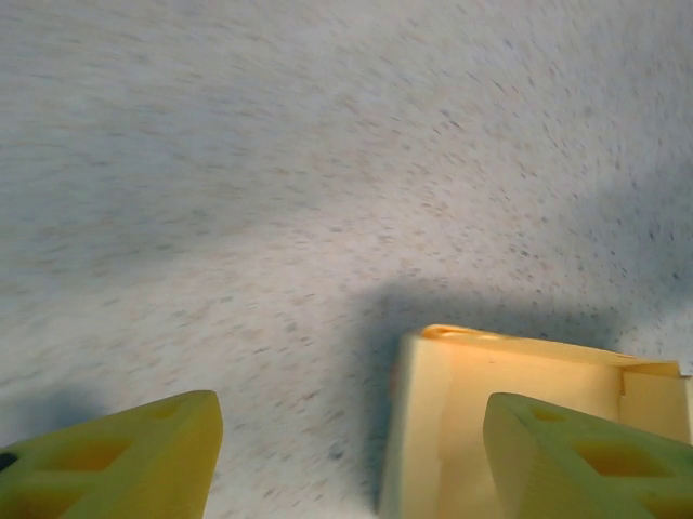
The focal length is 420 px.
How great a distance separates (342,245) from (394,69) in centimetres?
12.6

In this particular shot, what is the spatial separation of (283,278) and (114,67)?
0.530ft

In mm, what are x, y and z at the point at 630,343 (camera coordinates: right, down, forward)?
(184, 55, 269)

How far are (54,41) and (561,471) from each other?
1.041ft

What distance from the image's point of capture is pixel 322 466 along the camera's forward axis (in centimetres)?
22.6

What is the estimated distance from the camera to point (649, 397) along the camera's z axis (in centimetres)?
24.0

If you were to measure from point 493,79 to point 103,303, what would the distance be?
0.283 metres

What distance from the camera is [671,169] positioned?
30.1 centimetres

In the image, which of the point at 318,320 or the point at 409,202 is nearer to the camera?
the point at 318,320

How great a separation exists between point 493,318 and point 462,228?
58 millimetres

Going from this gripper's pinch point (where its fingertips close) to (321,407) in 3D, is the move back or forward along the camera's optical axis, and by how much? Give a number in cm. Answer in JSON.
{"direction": "forward", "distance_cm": 13.9}

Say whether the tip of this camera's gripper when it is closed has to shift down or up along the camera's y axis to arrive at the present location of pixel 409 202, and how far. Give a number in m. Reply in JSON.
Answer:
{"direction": "up", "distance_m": 0.069}

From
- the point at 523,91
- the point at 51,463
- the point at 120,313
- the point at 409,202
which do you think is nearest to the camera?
the point at 51,463

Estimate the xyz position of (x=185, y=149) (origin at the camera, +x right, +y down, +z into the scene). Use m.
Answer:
(-0.094, -0.064, 0.246)

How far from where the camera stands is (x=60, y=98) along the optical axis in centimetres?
24.0

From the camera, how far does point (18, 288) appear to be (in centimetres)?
21.8

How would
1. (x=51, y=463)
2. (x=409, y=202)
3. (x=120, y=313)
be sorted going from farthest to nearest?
(x=409, y=202), (x=120, y=313), (x=51, y=463)

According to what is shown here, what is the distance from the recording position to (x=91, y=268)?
226mm

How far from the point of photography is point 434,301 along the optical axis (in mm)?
254

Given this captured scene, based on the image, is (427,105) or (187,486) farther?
(427,105)

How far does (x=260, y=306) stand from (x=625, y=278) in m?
0.238

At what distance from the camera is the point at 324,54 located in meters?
0.273

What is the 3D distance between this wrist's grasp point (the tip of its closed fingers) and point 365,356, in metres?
0.150

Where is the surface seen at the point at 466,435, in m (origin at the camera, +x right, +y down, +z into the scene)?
(0.069, 0.101, 0.241)

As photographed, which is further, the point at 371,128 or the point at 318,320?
the point at 371,128

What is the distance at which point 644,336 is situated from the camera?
0.272 metres

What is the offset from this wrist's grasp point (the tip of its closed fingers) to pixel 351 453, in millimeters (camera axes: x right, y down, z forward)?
(1, 72, 137)
